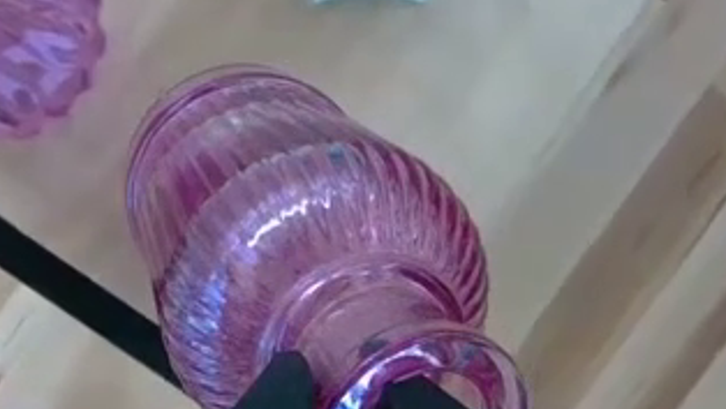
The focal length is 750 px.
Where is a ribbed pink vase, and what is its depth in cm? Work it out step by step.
Pixel: (308, 241)
Edges: (165, 332), (476, 237)
Size in pixels = √((476 - 165)² + (332 - 237)²) = 325 px
Real size ≈ 5.4 cm
Distance from the camera = focal length · real size / size in pixels = 750 · 5.4 / 325 = 12.5 cm
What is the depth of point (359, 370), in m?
0.095
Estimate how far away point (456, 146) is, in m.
0.230
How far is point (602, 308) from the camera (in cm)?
38.3
